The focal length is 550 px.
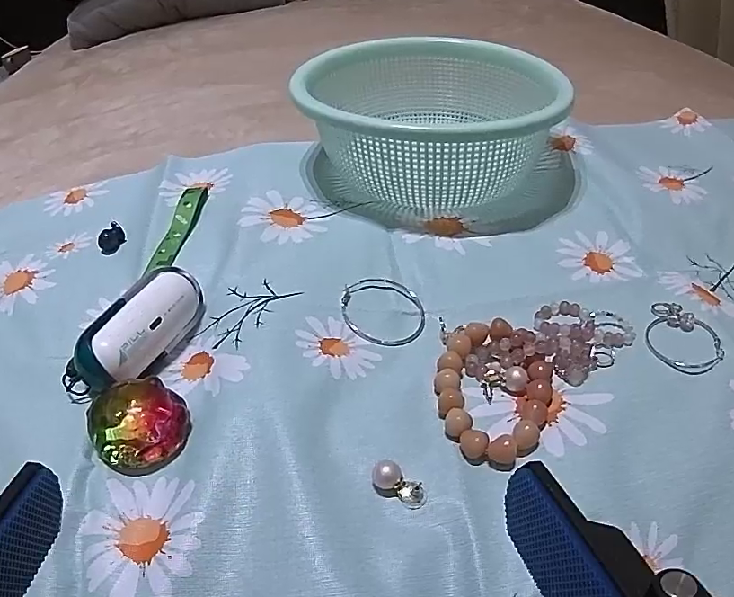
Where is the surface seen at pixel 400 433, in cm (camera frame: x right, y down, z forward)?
(1.5, 5.7, 23.2)

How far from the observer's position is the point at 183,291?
0.934 ft

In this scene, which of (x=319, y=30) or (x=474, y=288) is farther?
(x=319, y=30)

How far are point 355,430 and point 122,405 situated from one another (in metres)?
0.102

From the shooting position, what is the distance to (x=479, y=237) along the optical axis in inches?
13.65

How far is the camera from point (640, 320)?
0.281m

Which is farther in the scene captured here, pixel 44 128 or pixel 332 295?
pixel 44 128

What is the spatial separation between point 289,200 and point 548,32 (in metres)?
0.683

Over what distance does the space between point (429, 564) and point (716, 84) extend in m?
0.763

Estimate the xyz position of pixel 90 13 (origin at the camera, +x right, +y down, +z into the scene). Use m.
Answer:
(-0.704, -0.771, 1.197)

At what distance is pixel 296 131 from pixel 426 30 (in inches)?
19.53

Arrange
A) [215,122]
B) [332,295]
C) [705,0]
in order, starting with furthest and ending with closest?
[705,0], [215,122], [332,295]

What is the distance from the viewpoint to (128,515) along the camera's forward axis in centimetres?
20.0

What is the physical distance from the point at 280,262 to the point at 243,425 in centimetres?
12.3

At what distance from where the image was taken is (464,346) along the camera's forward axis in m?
0.270

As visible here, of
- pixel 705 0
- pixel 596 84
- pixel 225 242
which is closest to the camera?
pixel 225 242

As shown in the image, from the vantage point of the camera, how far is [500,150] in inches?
12.93

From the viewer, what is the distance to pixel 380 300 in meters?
0.302

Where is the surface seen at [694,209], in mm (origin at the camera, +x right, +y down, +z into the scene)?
(250, -67, 361)

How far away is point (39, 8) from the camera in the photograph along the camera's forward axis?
4.885ft

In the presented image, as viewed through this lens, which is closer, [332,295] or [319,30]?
[332,295]

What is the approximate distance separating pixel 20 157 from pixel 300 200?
420 mm

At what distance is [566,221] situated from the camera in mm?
359
